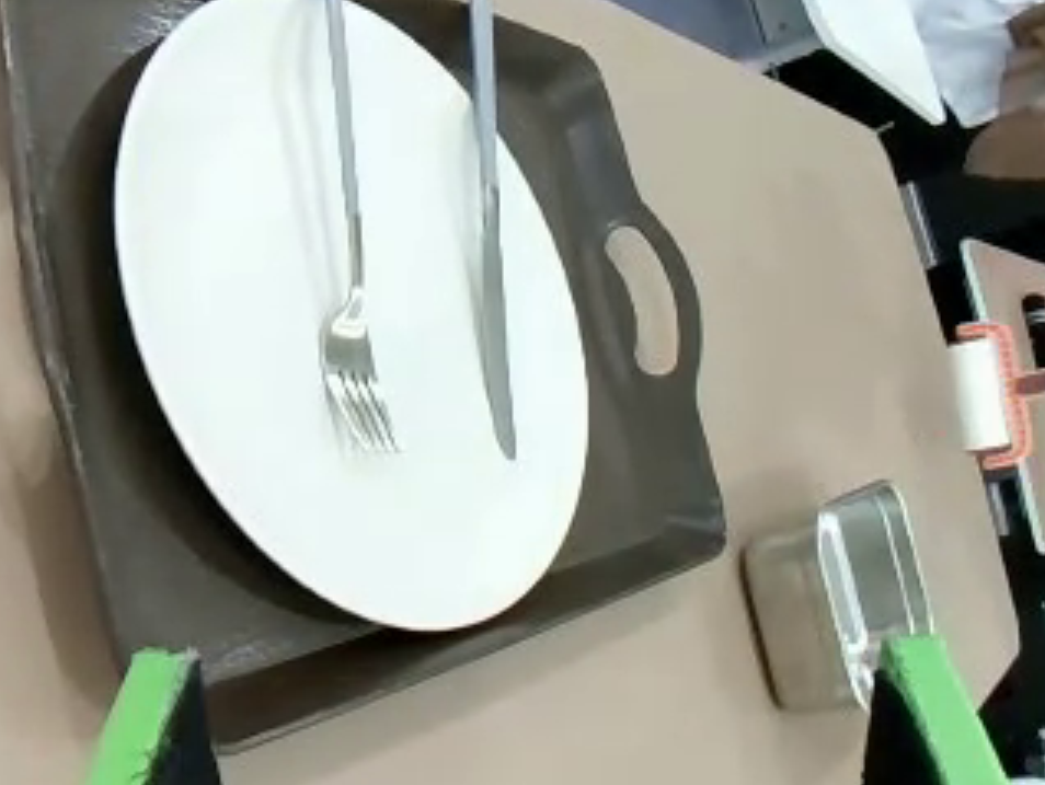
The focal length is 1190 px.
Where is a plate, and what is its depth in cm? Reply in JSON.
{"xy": [267, 362], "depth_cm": 40.2}
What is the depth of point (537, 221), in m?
0.555
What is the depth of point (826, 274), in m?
0.965
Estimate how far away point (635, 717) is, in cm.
55.2
